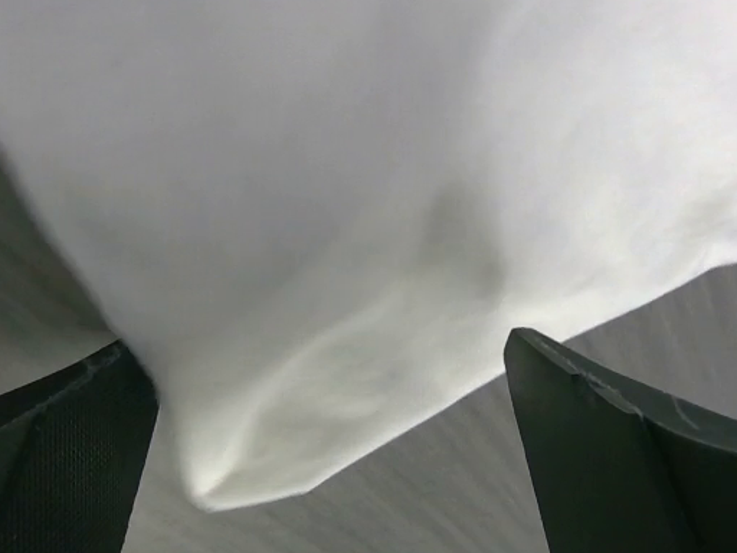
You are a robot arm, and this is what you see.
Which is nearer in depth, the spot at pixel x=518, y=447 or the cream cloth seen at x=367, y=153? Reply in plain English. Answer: Of the spot at pixel x=518, y=447 and the cream cloth seen at x=367, y=153, the shallower in depth is the cream cloth seen at x=367, y=153.
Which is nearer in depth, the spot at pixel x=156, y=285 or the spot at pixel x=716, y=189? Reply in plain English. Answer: Of the spot at pixel x=156, y=285 and the spot at pixel x=716, y=189, the shallower in depth is the spot at pixel x=156, y=285.
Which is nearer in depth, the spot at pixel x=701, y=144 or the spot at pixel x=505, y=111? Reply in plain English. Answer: Of the spot at pixel x=701, y=144 and the spot at pixel x=505, y=111, the shallower in depth is the spot at pixel x=505, y=111.
